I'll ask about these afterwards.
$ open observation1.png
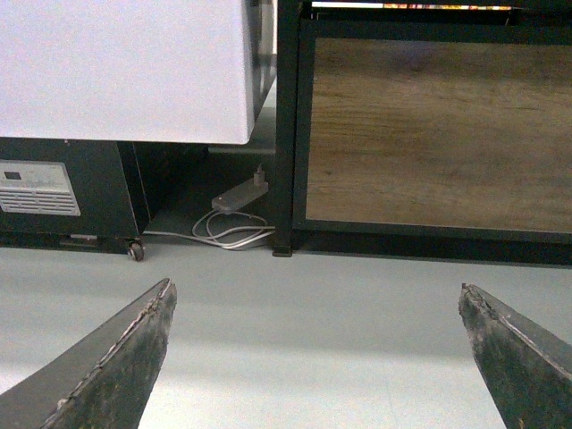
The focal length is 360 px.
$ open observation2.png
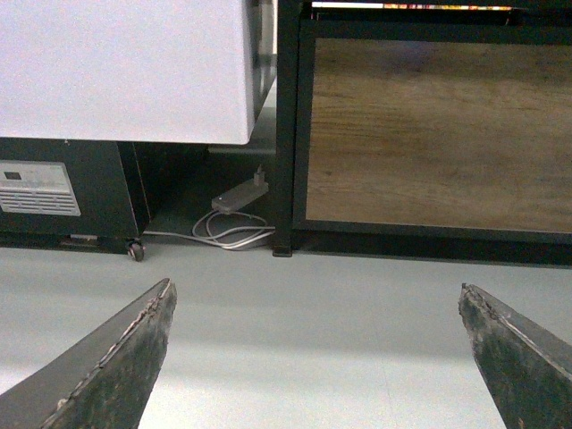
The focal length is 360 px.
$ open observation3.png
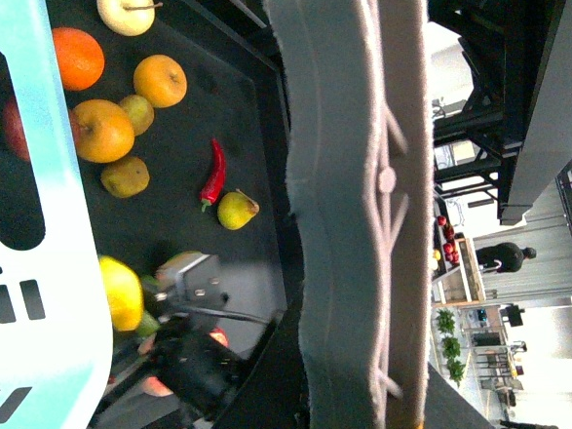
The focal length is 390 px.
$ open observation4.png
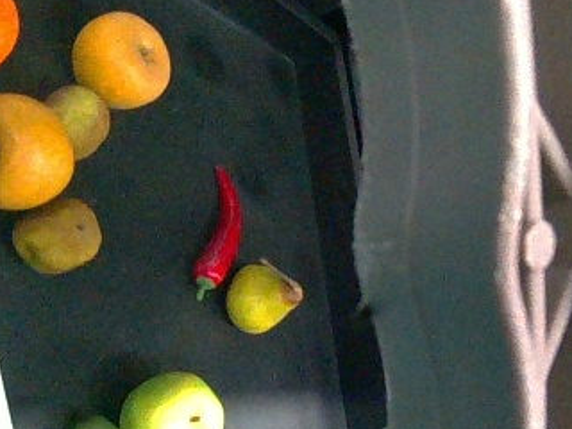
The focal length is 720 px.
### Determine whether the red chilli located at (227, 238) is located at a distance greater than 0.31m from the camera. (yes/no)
yes

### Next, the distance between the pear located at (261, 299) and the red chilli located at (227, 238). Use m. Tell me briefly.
About 0.074m, straight-line.

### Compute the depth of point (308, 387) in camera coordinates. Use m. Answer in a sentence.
I'd say 0.848m.

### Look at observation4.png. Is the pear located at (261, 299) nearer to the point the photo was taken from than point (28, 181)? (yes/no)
no

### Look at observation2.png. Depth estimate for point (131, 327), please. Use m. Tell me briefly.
Roughly 0.076m.

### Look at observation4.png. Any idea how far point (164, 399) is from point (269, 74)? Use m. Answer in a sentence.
That's roughly 0.512m.

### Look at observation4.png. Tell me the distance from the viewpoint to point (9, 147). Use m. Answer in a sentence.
I'd say 0.510m.

